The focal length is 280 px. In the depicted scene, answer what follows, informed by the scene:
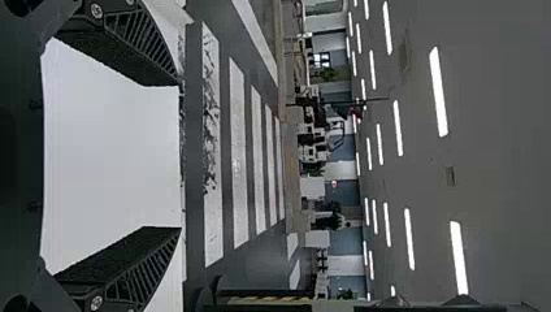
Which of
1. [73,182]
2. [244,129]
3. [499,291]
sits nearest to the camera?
[73,182]

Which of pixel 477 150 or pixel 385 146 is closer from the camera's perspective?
pixel 477 150

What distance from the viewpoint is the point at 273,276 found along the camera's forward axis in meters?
4.892

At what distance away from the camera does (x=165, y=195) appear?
1.933 ft

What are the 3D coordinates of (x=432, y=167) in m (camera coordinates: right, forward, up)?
(2.419, 4.468, -0.195)

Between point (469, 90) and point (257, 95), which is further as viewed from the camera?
point (257, 95)

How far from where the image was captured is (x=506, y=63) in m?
2.504

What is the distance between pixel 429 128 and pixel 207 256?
3881 mm

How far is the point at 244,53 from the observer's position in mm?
4107

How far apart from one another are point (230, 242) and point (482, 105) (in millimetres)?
3012

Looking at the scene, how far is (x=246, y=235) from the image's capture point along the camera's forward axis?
11.668ft

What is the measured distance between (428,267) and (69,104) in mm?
5800

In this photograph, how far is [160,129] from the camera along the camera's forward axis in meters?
0.591

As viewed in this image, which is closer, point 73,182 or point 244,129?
point 73,182

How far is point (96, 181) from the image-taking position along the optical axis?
42.2cm

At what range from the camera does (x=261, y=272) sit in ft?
13.568

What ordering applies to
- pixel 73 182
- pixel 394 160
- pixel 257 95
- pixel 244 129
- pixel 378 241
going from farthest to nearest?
1. pixel 378 241
2. pixel 394 160
3. pixel 257 95
4. pixel 244 129
5. pixel 73 182

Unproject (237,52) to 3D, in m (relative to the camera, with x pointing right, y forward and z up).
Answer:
(-0.565, 3.723, 1.351)

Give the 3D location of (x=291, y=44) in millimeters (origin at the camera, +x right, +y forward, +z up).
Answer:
(312, 7471, 2918)

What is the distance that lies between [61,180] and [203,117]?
2.260 metres

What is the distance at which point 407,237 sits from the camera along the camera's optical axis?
6.177 metres

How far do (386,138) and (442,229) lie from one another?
3.824 m

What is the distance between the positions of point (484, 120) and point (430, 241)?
2.614 m
